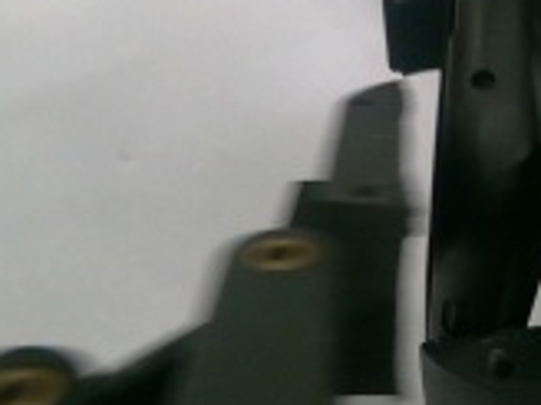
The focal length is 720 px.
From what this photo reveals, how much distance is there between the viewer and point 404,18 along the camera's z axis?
0.512ft

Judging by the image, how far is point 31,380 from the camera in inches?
2.65

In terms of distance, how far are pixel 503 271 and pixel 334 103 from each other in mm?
226

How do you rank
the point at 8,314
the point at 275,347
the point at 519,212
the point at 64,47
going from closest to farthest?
the point at 275,347
the point at 519,212
the point at 8,314
the point at 64,47

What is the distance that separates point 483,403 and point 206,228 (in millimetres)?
186

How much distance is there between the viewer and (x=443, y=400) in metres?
0.094

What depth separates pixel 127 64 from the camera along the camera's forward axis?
0.289 meters

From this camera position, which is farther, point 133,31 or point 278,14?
point 278,14

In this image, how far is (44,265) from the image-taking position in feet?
0.816

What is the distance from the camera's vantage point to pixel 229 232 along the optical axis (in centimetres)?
27.0

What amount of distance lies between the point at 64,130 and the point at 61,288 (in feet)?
0.192

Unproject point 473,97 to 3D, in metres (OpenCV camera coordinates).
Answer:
(0.026, -0.013, 0.087)

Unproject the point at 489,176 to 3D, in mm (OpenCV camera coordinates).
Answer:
(26, -3, 84)

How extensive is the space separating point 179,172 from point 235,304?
0.688 ft

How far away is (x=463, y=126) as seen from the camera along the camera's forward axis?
86 millimetres

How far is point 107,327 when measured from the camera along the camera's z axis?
9.65 inches

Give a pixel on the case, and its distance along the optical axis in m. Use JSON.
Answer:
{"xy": [489, 70], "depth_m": 0.089}

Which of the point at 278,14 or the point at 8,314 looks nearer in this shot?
the point at 8,314
